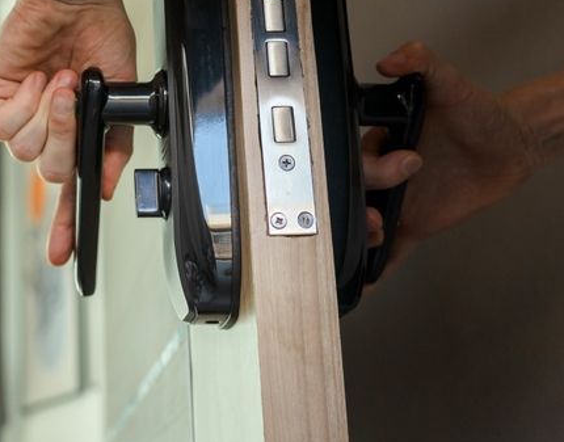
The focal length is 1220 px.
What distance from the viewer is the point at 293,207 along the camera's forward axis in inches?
20.5

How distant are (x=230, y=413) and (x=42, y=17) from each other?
36cm

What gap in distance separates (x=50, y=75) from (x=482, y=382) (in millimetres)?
436

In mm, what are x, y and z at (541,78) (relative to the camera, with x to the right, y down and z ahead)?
(214, -118, 1017)

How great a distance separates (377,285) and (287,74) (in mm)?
618

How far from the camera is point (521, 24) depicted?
1.05 metres

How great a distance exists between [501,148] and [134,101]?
14.7 inches

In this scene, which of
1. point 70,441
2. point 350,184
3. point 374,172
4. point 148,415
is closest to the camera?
point 350,184

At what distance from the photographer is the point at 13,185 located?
5.23 metres

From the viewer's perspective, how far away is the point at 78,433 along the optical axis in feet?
14.8

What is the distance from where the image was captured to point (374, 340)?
1.14 meters

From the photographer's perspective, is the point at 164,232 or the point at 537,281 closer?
the point at 164,232

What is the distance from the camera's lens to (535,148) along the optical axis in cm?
94

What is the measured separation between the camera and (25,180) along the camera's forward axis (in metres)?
5.12

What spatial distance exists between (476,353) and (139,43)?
38 centimetres

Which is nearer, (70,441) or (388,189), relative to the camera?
(388,189)

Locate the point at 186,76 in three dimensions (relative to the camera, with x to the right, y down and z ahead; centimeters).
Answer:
(-5, -7, 58)

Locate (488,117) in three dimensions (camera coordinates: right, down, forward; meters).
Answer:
(0.15, -0.08, 0.91)

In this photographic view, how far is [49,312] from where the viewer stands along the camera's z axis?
185 inches

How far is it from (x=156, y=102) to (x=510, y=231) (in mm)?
474

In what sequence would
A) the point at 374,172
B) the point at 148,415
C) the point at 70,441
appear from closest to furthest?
the point at 374,172 < the point at 148,415 < the point at 70,441

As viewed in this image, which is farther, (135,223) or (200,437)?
(135,223)

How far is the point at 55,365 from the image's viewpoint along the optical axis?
4.65 m
